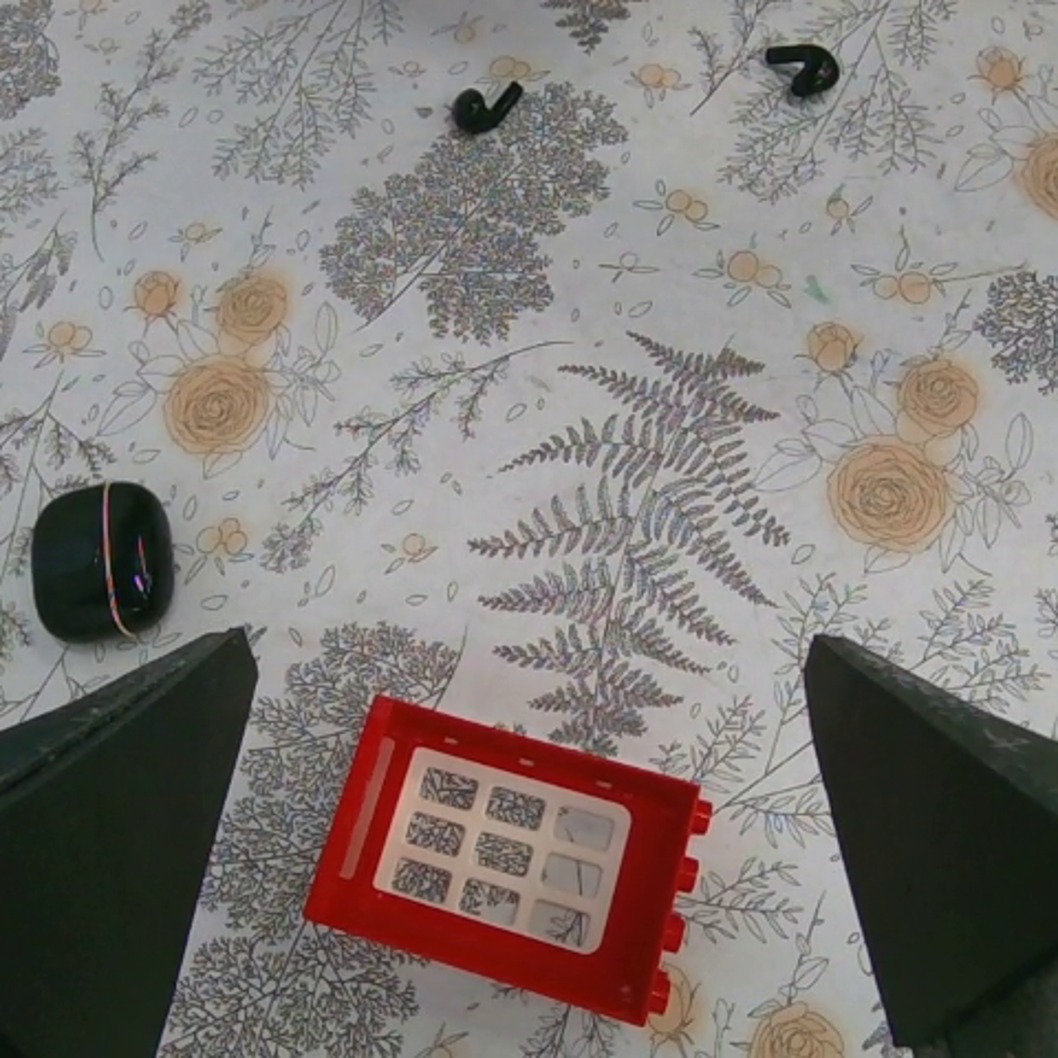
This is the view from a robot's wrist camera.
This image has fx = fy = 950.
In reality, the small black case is four centimetres wide.
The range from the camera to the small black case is thirty-one centimetres.
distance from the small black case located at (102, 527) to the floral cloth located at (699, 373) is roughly twenty-one centimetres
